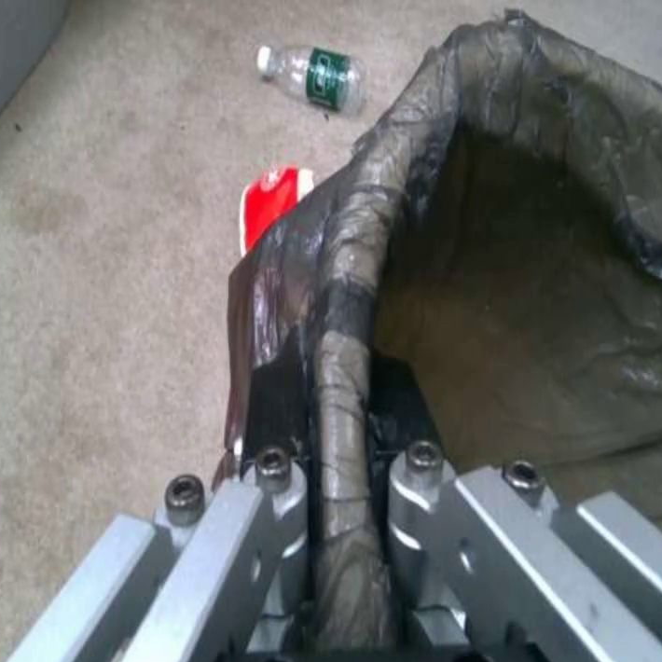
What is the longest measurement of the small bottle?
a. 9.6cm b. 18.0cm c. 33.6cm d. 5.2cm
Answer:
b
